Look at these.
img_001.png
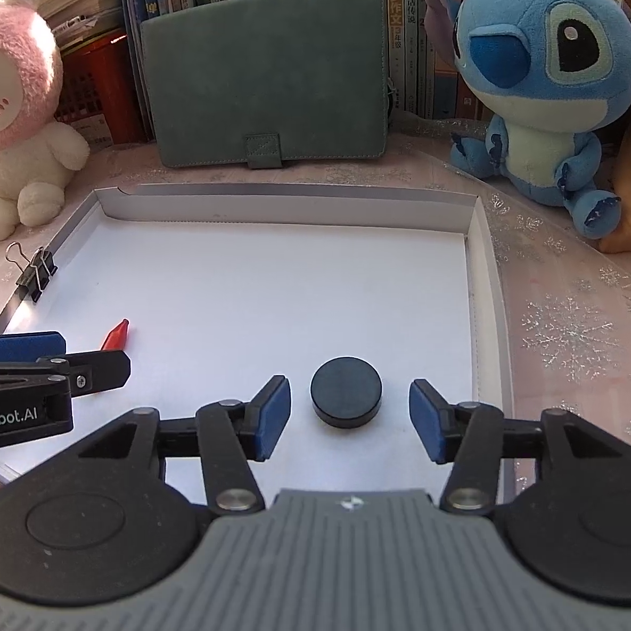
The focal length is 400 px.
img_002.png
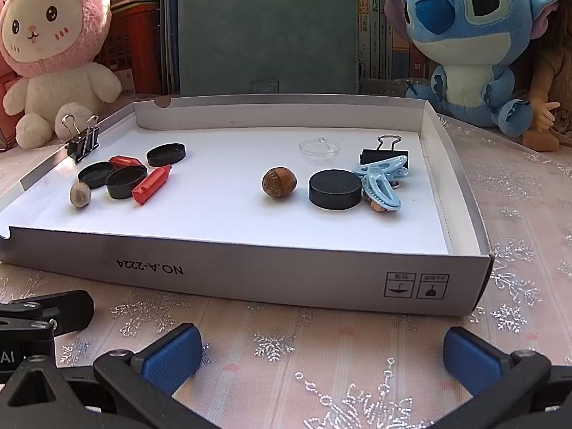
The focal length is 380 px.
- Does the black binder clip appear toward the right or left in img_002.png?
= right
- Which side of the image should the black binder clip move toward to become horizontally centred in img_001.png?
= right
